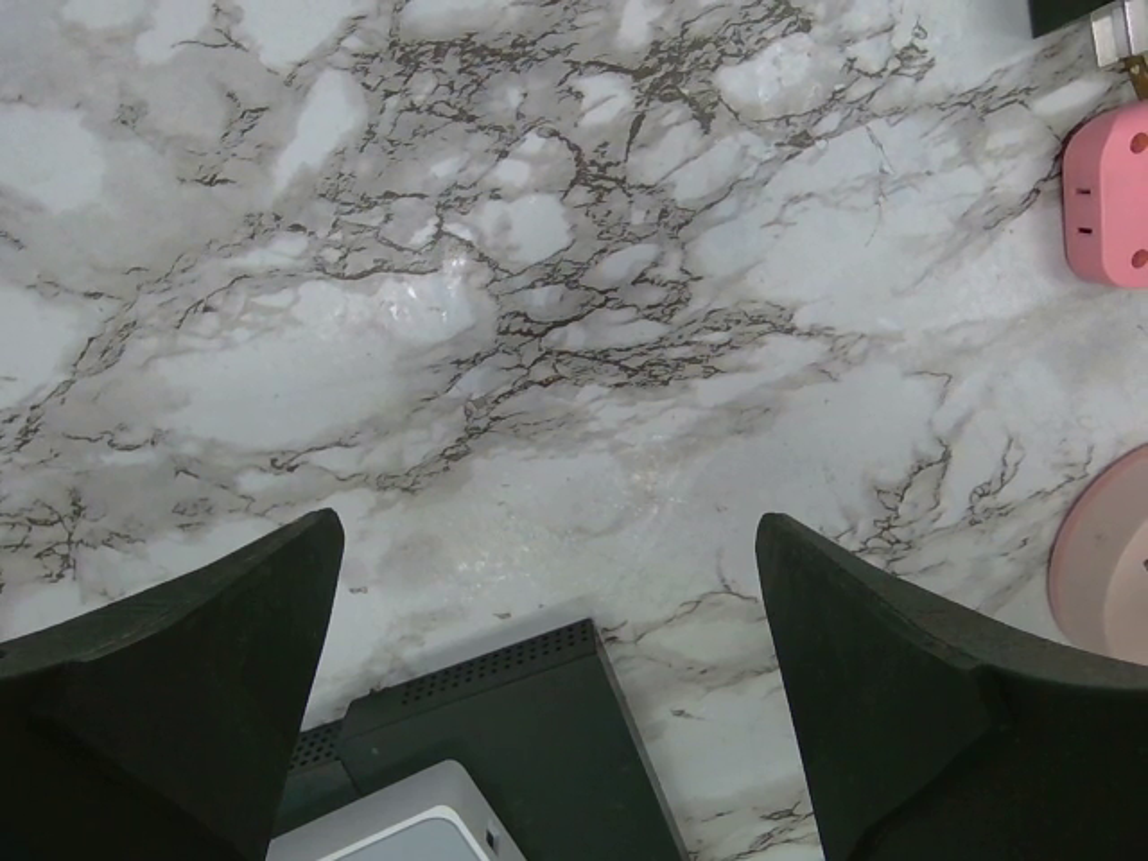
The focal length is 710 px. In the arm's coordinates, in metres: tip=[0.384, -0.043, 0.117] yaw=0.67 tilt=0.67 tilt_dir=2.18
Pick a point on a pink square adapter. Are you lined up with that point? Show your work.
Pink square adapter: pixel (1105, 156)
Spot straight below the gripper: (545, 433)
Offset right in the image ≈ 0.172 m
Offset up in the image ≈ 0.090 m
Image right, in the arm's axes = (cos(yaw), sin(yaw)) = (cos(0.67), sin(0.67)) = (0.784, 0.621)
Image up, in the arm's axes = (-sin(yaw), cos(yaw)) = (-0.621, 0.784)
Move = offset right * image right + offset up * image up = 0.172 * (0.784, 0.621) + 0.090 * (-0.621, 0.784) = (0.079, 0.177) m
New position = tip + move = (0.384, -0.043) + (0.079, 0.177) = (0.463, 0.134) m
Distance to move = sqrt(0.079^2 + 0.177^2) = 0.194 m
Lined up (within 0.02 m)? 0.194 >= 0.02, so no
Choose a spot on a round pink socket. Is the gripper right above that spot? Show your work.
Round pink socket: pixel (1098, 569)
Spot straight below the gripper: (545, 433)
Offset right in the image ≈ 0.192 m
Offset up in the image ≈ -0.045 m
Image right, in the arm's axes = (cos(yaw), sin(yaw)) = (cos(0.67), sin(0.67)) = (0.784, 0.621)
Image up, in the arm's axes = (-sin(yaw), cos(yaw)) = (-0.621, 0.784)
Move = offset right * image right + offset up * image up = 0.192 * (0.784, 0.621) + (-0.045) * (-0.621, 0.784) = (0.178, 0.084) m
New position = tip + move = (0.384, -0.043) + (0.178, 0.084) = (0.562, 0.041) m
Distance to move = sqrt(0.178^2 + 0.084^2) = 0.197 m
Lined up (within 0.02 m)? 0.197 >= 0.02, so no
